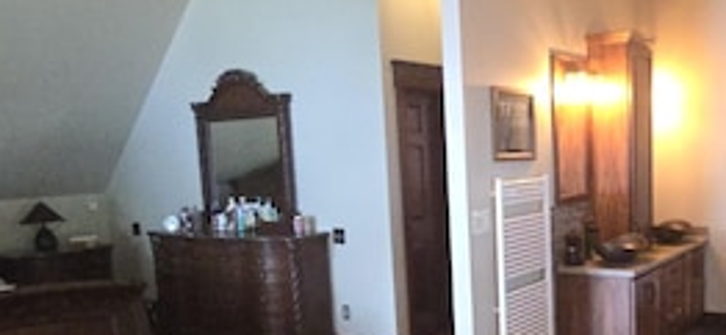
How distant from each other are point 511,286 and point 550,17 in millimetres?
1710

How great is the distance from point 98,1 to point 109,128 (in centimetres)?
135

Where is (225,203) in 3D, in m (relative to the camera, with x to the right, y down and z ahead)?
(-1.03, 0.31, 6.08)

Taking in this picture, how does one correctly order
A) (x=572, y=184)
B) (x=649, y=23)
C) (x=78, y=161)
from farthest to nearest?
(x=78, y=161) → (x=649, y=23) → (x=572, y=184)

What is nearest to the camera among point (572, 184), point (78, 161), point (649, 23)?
point (572, 184)

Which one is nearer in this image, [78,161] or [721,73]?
[721,73]

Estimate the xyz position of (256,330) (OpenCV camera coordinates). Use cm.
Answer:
(-72, 118, 532)

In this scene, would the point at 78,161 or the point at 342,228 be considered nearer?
the point at 342,228

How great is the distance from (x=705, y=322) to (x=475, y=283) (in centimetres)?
259

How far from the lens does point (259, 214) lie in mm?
5638

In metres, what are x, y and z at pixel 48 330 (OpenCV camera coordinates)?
(-1.67, 0.91, 4.28)

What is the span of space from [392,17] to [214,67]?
5.42 ft

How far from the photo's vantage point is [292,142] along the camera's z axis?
18.4ft

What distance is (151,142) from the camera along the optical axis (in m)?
6.75

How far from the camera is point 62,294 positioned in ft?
14.4

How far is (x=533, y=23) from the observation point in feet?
14.3

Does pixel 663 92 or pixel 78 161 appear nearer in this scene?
pixel 663 92

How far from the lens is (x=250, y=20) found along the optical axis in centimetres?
580

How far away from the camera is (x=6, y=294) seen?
4.24m

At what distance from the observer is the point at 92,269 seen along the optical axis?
256 inches

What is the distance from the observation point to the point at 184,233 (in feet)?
19.1

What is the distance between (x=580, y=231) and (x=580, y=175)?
378 mm

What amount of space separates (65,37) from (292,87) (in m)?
1.61
